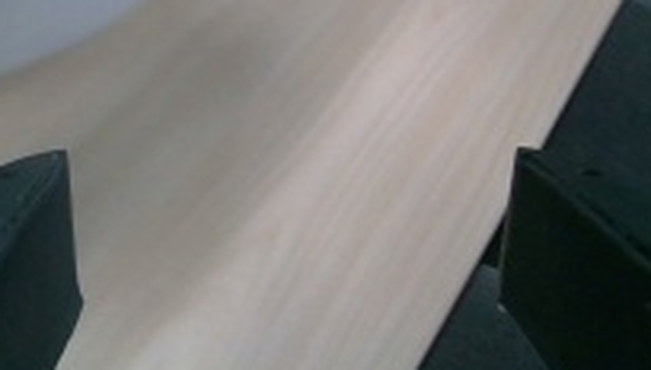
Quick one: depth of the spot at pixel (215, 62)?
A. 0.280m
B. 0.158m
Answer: A
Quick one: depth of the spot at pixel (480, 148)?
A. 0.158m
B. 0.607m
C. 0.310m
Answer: C
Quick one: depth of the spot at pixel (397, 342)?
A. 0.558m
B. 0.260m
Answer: B
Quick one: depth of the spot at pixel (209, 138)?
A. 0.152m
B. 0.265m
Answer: B
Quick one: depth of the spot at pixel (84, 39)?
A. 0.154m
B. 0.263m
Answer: B
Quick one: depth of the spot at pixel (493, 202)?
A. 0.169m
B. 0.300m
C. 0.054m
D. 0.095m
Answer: B
